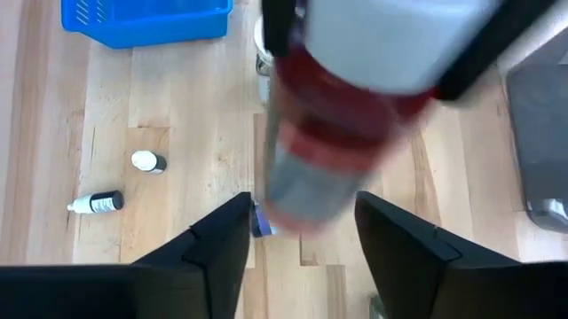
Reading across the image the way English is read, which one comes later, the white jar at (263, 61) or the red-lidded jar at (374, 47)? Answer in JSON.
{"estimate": "the red-lidded jar"}
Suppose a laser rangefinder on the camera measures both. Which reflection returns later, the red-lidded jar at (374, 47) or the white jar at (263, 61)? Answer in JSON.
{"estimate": "the white jar"}
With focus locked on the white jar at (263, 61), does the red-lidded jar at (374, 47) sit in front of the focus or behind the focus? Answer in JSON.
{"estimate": "in front of the focus"}
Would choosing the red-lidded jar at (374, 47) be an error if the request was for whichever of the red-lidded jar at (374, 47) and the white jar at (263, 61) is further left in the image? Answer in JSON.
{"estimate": "yes"}
